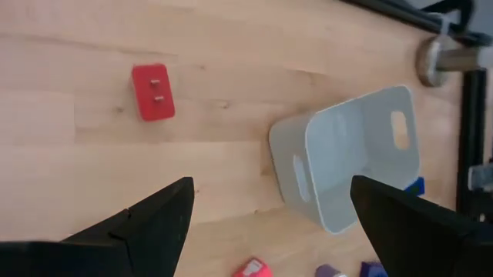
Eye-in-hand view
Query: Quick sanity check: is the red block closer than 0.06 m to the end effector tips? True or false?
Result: False
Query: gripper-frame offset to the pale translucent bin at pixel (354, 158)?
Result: Right 0.161 m, down 0.108 m, forward 0.273 m
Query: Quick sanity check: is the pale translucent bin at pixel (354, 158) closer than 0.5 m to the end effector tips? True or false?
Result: True
